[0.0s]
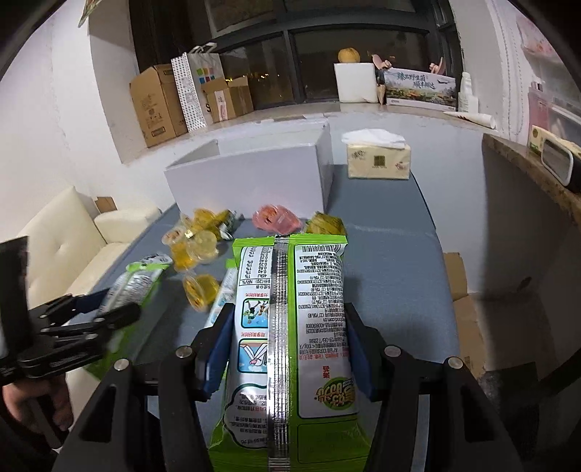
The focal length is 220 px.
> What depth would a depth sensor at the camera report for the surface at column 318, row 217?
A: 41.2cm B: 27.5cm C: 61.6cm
B
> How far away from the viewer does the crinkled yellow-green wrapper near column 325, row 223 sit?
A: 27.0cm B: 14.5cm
A
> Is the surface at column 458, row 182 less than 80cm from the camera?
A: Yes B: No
A
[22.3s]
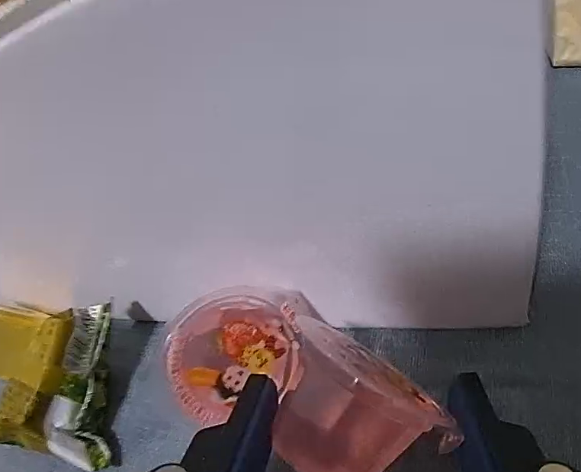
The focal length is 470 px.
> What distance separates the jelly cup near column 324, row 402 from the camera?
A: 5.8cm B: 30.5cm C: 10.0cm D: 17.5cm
C
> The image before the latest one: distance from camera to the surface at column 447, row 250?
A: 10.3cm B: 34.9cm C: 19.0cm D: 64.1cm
D
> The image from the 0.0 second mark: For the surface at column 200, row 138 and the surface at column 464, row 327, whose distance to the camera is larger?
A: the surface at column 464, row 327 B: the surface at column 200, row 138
B
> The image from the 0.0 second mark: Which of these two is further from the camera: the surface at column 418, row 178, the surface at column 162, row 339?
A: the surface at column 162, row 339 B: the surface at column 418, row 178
B
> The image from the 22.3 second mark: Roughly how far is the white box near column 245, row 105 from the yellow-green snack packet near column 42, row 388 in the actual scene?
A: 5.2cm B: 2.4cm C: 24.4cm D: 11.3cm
D
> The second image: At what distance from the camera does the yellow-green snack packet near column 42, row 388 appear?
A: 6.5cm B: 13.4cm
B
